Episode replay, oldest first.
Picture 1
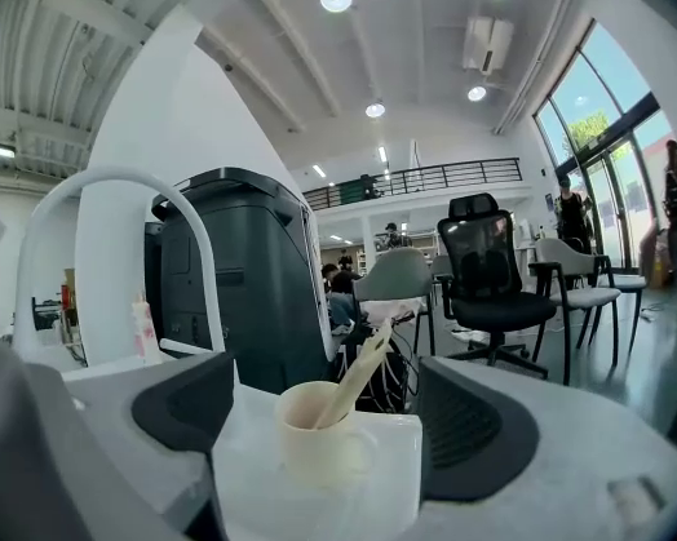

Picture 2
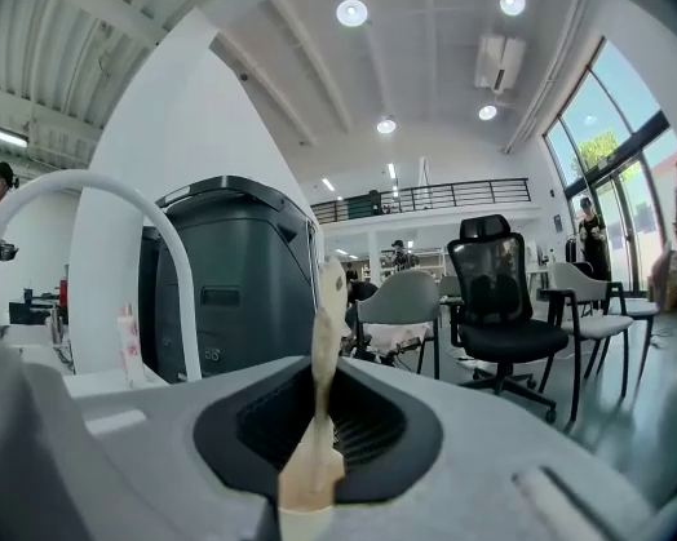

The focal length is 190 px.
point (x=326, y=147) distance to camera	227 inches
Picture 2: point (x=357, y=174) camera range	233 inches
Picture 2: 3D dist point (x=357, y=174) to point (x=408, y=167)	65 inches
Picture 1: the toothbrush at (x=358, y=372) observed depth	6 inches
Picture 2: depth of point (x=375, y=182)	231 inches
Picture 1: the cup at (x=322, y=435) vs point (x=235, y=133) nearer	The cup at (x=322, y=435)
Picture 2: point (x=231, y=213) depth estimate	19 inches
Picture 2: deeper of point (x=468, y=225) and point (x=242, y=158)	Point (x=242, y=158)
